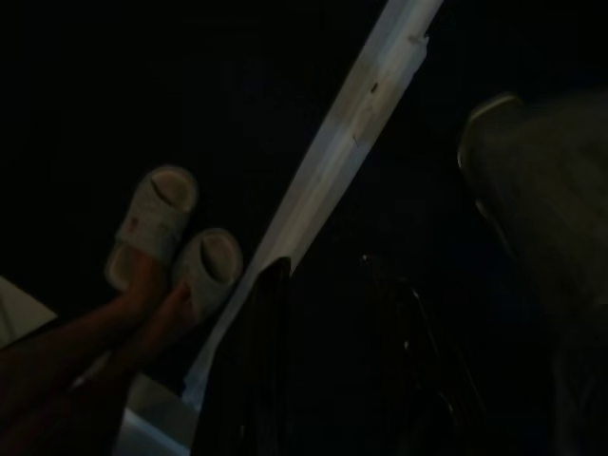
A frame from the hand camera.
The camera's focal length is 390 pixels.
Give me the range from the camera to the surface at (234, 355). 7.2 centimeters
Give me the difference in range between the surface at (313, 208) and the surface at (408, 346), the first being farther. 49.0 centimeters
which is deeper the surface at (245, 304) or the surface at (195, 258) the surface at (195, 258)
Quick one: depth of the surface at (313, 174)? 55.4 centimeters
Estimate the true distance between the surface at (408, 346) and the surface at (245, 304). 3.5 centimeters
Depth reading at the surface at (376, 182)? 53.4 centimeters
